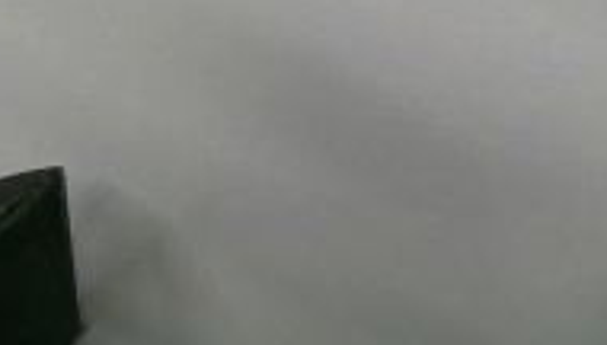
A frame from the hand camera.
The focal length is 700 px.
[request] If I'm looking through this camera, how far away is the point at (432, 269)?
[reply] Roughly 4.0 in.
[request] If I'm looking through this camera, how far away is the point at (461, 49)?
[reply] Roughly 4.6 in.
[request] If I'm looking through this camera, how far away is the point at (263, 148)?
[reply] Roughly 4.3 in.
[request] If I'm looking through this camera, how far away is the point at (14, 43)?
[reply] Roughly 4.7 in.
